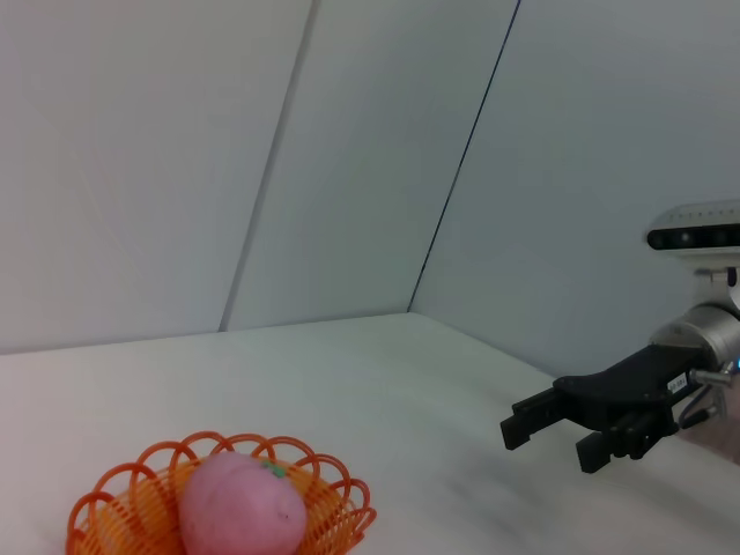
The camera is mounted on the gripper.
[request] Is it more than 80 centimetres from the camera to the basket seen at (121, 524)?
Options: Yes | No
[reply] No
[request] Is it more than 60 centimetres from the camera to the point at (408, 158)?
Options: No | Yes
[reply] Yes
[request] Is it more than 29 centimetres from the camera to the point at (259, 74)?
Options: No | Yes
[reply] Yes
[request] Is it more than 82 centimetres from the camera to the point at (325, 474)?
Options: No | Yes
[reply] No
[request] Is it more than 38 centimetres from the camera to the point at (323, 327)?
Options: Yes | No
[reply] Yes
